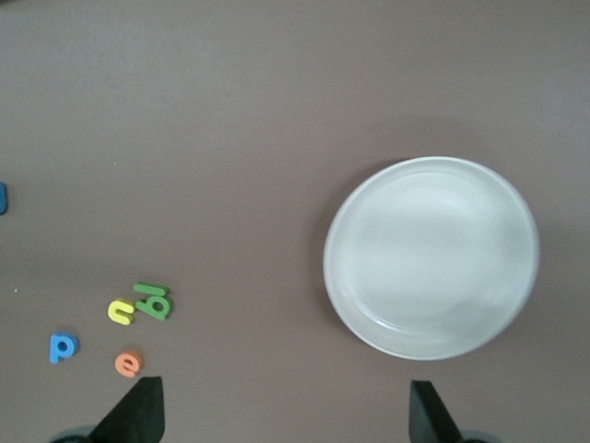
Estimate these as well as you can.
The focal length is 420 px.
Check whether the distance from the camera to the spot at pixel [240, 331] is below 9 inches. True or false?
False.
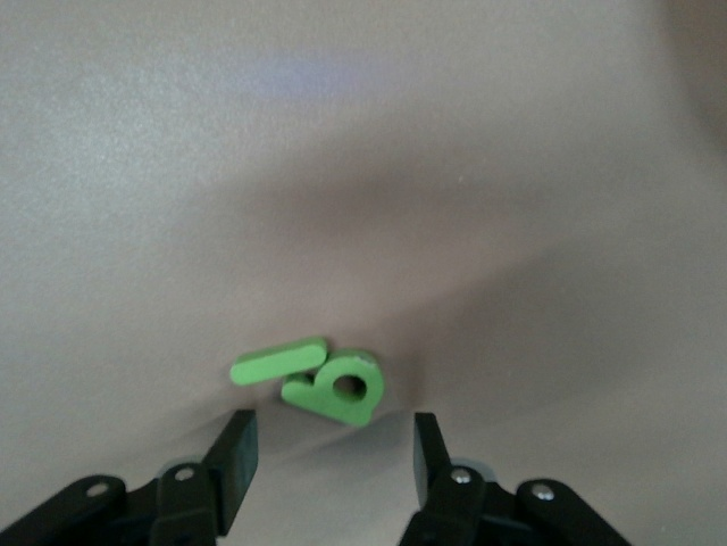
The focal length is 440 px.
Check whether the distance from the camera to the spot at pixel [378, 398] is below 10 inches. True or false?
True.
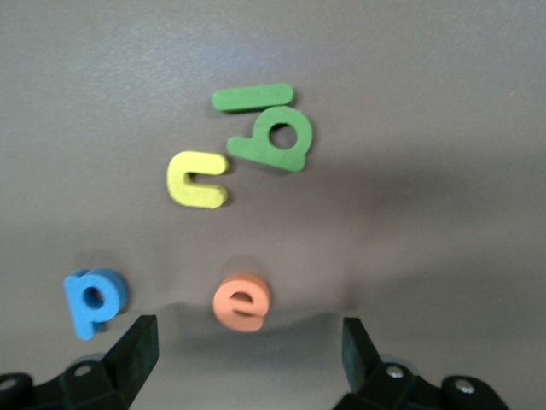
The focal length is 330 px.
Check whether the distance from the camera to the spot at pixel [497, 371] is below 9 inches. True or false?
True.
